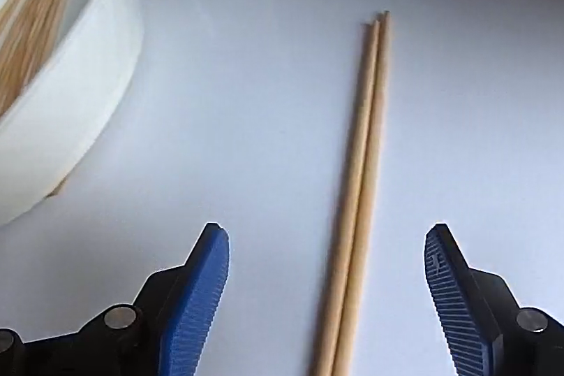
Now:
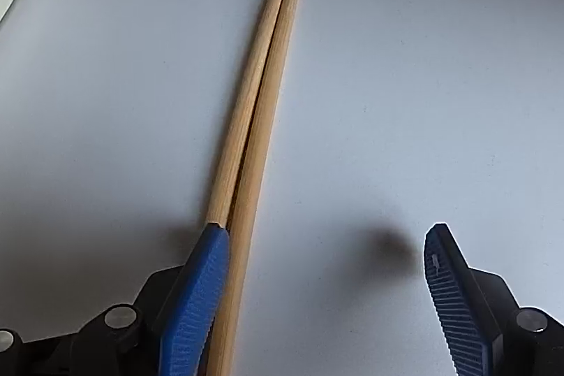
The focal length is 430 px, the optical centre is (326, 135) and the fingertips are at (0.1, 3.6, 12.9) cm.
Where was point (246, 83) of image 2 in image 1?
[355, 149]
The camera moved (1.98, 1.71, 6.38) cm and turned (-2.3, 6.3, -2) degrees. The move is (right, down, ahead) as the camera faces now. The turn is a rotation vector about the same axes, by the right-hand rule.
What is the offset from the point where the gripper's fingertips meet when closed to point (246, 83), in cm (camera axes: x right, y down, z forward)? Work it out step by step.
In image 1: (355, 149)
Lens distortion: small
Without the rotation = (355, 149) rotated by (2.3, -6.3, 2) degrees = (307, 132)
Parallax in x = 307 - 246 = 61 px
Pixels from centre = 307 - 326 = -19 px
Depth = (focal length * move right - pixels from centre * move ahead) / parallax = (430 * 1.98 - (-19) * 6.38) / 61 = (851.4 - (-121.22)) / 61 = 972.62 / 61 = 15.9 cm
Right of the camera = (x - centre x) * depth / focal length = (246 - 326) * 15.9 / 430 = -3.0 cm
Down from the camera = (y - centre y) * depth / focal length = (83 - 135) * 15.9 / 430 = -1.9 cm
Offset = (right, down, depth) - fingertips = (-3.0, -1.9, 15.9) - (0.1, 3.6, 12.9) = (-3.1, -5.5, 3.0) cm
Between the fingers? no
